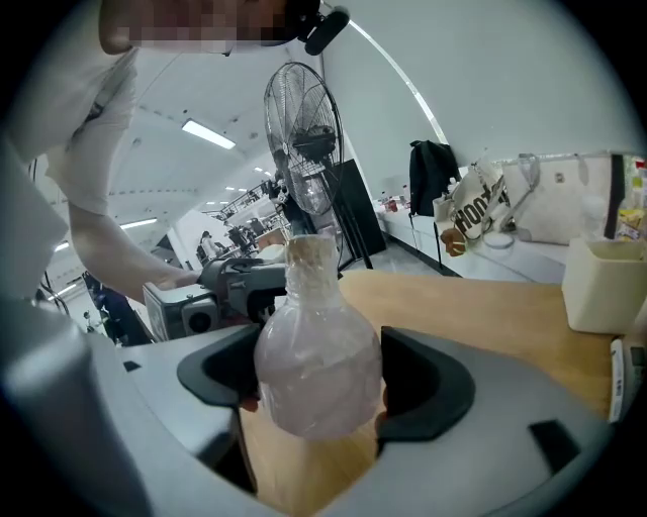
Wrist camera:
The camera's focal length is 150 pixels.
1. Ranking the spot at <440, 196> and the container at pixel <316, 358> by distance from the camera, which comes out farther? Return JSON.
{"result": "spot at <440, 196>"}
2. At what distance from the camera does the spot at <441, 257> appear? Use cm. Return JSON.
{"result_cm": 84.9}
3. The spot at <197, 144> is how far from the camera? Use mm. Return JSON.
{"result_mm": 2069}
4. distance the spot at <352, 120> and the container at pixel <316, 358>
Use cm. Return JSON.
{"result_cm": 243.8}
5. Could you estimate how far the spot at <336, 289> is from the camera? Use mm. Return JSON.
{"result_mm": 74}
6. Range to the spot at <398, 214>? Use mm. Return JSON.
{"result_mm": 1365}
